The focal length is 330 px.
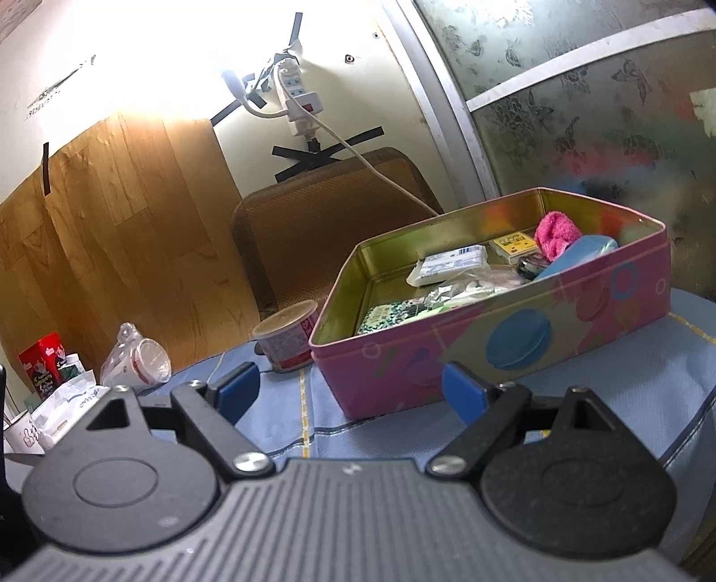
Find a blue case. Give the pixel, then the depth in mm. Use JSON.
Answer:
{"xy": [581, 253], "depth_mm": 262}

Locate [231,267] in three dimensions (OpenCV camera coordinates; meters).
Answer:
(-0.222, -0.035, 0.607)

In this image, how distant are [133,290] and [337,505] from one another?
0.68m

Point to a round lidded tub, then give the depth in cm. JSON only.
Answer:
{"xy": [288, 342], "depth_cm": 36.0}

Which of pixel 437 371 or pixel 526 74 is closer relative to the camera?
pixel 437 371

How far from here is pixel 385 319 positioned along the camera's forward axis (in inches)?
12.96

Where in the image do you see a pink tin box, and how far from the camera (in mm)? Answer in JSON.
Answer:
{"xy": [492, 340], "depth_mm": 204}

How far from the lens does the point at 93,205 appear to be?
521mm

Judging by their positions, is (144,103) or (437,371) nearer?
(437,371)

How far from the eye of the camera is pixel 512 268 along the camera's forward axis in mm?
330

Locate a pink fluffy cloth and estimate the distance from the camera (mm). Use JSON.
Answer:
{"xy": [557, 233], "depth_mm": 308}

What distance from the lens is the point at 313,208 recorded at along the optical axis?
0.58 m

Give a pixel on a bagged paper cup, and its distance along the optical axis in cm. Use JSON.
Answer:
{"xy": [138, 363], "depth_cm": 49.1}

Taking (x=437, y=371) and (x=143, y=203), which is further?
(x=143, y=203)

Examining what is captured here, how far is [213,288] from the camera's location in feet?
1.99

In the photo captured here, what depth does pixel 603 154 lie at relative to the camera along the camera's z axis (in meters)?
0.33

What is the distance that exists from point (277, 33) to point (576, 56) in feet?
1.85

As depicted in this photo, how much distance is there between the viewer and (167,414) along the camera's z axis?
80mm

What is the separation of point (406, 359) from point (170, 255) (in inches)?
21.11

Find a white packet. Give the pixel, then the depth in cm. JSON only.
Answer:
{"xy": [451, 264], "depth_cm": 42.3}

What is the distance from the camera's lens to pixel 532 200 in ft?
1.44

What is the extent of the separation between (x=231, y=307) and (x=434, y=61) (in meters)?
0.64

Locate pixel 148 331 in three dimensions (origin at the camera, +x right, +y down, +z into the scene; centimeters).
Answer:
(-40.9, 9.3, 59.2)
